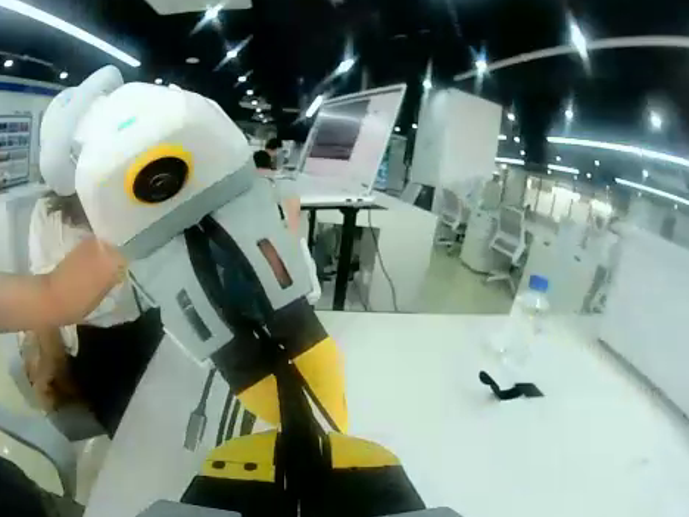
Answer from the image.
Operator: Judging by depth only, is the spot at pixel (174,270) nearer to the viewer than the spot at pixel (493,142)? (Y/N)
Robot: Y
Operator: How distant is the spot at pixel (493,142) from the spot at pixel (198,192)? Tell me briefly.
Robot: Just about 5.06 m.
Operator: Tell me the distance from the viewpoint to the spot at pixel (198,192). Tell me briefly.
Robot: Approximately 0.12 m.
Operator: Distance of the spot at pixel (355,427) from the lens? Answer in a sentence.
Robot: The depth is 0.28 m.
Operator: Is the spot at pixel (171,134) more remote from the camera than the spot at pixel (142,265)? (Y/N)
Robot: N
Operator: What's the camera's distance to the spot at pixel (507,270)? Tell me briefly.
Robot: 3.07 m, roughly.
